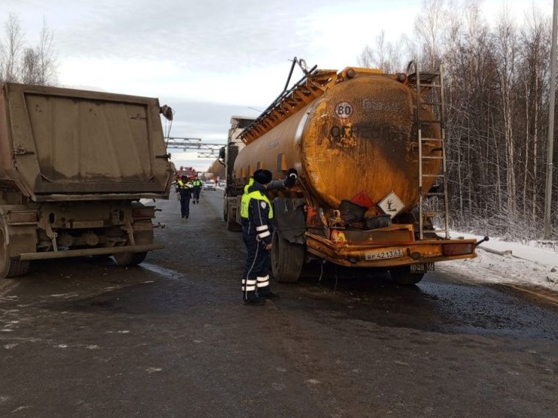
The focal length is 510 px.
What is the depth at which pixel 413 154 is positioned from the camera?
725 cm

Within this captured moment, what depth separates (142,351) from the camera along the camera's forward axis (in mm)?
4630

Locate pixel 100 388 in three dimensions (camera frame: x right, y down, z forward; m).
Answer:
(-1.31, 1.32, 3.79)

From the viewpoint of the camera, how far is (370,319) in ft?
19.4

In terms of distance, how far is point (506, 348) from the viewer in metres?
4.92

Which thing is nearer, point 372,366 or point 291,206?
point 372,366

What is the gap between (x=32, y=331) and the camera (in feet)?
17.2

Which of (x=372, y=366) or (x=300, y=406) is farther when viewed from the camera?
(x=372, y=366)

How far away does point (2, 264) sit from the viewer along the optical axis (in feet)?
25.9

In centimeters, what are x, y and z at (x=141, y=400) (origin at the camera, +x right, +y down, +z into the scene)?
(-95, 133, 359)

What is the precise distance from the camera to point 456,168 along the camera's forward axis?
24483 millimetres

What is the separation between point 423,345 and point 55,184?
5569mm

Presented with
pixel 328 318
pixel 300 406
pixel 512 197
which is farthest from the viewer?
pixel 512 197

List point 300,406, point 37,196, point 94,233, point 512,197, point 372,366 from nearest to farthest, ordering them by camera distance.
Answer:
point 300,406 < point 372,366 < point 37,196 < point 94,233 < point 512,197

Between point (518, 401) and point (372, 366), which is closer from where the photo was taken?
point (518, 401)

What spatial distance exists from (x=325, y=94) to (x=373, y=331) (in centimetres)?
336

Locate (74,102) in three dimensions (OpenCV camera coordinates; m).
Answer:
(-3.13, -1.64, 7.91)

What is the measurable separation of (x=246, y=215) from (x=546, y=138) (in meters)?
21.2

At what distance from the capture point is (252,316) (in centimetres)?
590

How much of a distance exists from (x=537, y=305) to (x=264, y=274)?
12.0 ft

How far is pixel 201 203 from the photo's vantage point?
3177 centimetres

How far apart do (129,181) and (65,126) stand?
4.07ft

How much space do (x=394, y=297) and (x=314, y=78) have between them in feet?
10.9
